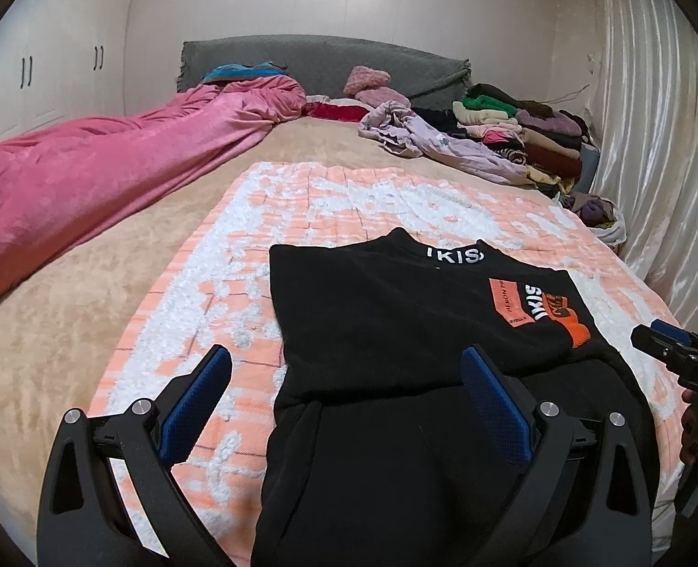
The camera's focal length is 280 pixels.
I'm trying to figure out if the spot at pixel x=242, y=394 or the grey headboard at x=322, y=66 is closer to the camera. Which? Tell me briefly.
It looks like the spot at pixel x=242, y=394 is nearer.
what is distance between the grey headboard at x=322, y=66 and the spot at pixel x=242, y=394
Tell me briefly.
My estimate is 2056 mm.
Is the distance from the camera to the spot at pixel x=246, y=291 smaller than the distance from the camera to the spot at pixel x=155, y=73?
yes
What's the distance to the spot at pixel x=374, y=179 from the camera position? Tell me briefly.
Maybe 584 mm.
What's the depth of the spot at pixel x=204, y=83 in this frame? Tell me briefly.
Depth: 1345 mm.
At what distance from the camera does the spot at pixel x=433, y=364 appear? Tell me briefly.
Looks like 205 mm.
